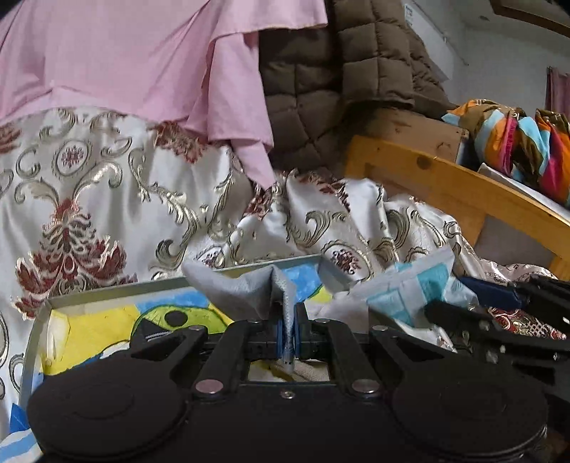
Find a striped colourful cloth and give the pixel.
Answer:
[527,150]

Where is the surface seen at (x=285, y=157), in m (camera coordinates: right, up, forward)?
(-0.007, 0.185, 0.533)

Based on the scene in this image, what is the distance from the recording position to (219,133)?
0.450 metres

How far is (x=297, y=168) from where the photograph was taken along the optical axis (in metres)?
0.532

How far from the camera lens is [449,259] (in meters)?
0.155

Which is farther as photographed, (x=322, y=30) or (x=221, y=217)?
(x=322, y=30)

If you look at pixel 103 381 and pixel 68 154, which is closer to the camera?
pixel 103 381

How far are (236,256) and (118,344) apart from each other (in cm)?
18.5

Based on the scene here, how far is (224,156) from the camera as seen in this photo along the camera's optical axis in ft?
1.357

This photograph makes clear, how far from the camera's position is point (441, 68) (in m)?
1.243

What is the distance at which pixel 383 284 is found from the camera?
0.549ft

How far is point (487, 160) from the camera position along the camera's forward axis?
350mm

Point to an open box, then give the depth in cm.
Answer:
(89, 303), 22.6 cm

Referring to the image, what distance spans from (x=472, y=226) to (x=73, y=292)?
0.572 m

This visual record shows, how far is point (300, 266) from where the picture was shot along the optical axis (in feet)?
1.097

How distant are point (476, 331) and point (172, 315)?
0.869 ft

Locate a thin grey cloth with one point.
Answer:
[246, 289]

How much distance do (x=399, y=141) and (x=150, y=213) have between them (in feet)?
1.466

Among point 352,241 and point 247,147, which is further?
point 247,147

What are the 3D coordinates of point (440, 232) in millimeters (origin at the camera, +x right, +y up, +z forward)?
(209, 20, 324)
